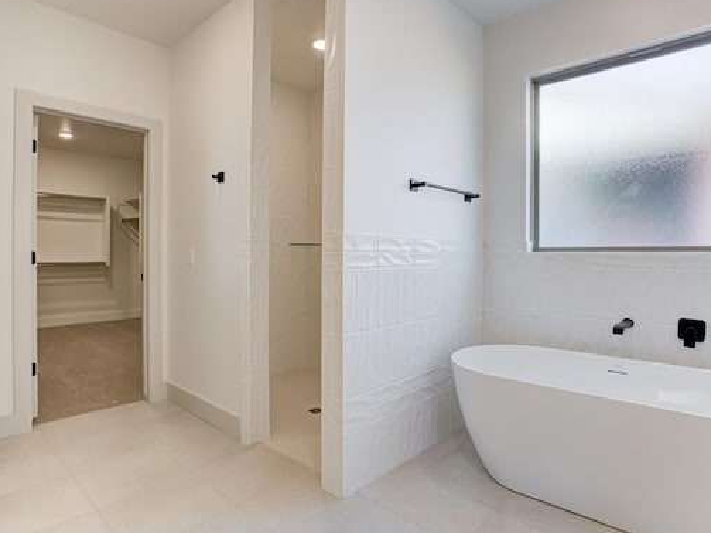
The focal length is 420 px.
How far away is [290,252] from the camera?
3.80 meters

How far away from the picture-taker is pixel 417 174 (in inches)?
88.1

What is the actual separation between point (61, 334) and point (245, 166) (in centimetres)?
457

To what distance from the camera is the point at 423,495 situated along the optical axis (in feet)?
6.16

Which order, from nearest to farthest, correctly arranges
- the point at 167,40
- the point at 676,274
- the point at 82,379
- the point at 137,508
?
1. the point at 137,508
2. the point at 676,274
3. the point at 167,40
4. the point at 82,379

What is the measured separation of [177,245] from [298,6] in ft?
5.84

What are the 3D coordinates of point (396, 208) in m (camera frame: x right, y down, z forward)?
(0.21, -0.30, 2.12)

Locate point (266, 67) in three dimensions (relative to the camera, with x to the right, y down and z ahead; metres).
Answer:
(-0.52, -1.16, 2.40)

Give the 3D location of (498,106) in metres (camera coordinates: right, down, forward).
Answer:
(0.94, -1.06, 2.72)

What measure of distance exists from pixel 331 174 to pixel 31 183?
6.52 feet

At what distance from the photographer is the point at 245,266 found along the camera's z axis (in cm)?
242

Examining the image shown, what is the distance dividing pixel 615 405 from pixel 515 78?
204cm

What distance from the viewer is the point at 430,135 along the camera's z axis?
2317 mm

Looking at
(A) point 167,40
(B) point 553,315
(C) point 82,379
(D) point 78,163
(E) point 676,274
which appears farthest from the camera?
(D) point 78,163

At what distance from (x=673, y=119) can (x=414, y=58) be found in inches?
55.9

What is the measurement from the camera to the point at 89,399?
306 cm

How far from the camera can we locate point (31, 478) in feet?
6.56

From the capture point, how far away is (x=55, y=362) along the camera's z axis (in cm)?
401

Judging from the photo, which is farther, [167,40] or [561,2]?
[167,40]

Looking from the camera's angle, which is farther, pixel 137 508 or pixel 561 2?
pixel 561 2

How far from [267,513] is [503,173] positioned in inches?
91.5

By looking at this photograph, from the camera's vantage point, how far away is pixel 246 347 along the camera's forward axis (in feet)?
7.94
